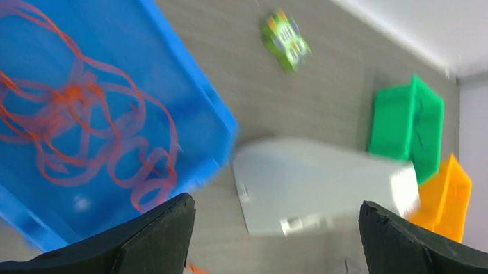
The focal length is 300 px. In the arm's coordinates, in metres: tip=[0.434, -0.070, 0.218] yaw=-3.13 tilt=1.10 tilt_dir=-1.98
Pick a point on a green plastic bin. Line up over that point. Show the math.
Green plastic bin: at (408, 119)
Where the gripper would land: (153, 197)
Offset right in the image: about 0.369 m
Offset up in the image: about 0.125 m
Image right, in the arm's axes = (cos(yaw), sin(yaw)) = (cos(-3.13), sin(-3.13)) = (-1.000, -0.012)
Image up, in the arm's axes = (-sin(yaw), cos(yaw)) = (0.012, -1.000)
Move = offset right * image right + offset up * image up = 0.369 * (-1.000, -0.012) + 0.125 * (0.012, -1.000) = (-0.367, -0.129) m
Target = tip + move = (0.434, -0.070) + (-0.367, -0.129) = (0.067, -0.199) m
Length of the move = sqrt((-0.367)^2 + (-0.129)^2) = 0.389 m
Lined up before moving (within 0.02 m)? 0.389 >= 0.02, so no
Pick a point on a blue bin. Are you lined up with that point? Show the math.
Blue bin: at (121, 31)
Where the gripper would land: (153, 197)
Offset right in the image: about -0.048 m
Offset up in the image: about 0.134 m
Image right, in the arm's axes = (cos(yaw), sin(yaw)) = (cos(-3.13), sin(-3.13)) = (-1.000, -0.012)
Image up, in the arm's axes = (-sin(yaw), cos(yaw)) = (0.012, -1.000)
Move = offset right * image right + offset up * image up = -0.048 * (-1.000, -0.012) + 0.134 * (0.012, -1.000) = (0.050, -0.133) m
Target = tip + move = (0.434, -0.070) + (0.050, -0.133) = (0.484, -0.203) m
Length of the move = sqrt(0.050^2 + (-0.133)^2) = 0.142 m
Lined up (within 0.02 m)? 0.142 >= 0.02, so no
